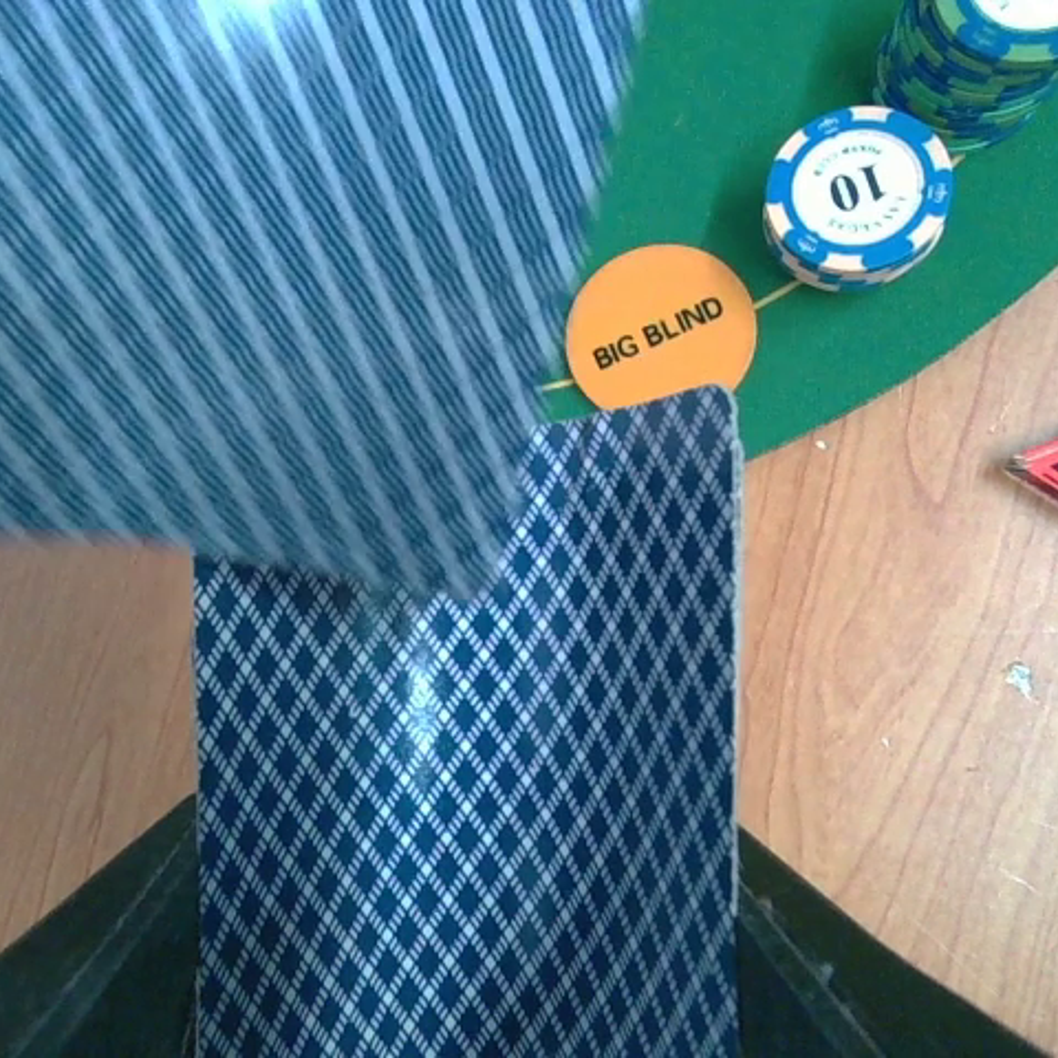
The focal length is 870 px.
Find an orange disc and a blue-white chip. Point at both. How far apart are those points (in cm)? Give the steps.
Orange disc: pixel (664, 318), depth ≈ 22.6 cm
Blue-white chip: pixel (860, 188), depth ≈ 19.7 cm
Difference in the image plane ≈ 4.4 cm
Depth difference = 22.6 − 19.7 = 2.9 cm
Straight-line distance = √(difference in the image plane² + depth difference²) = √(4.4² + 2.9²) = 5.3 cm
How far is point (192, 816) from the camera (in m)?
0.083
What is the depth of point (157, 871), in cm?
7.2
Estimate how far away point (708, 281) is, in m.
0.224
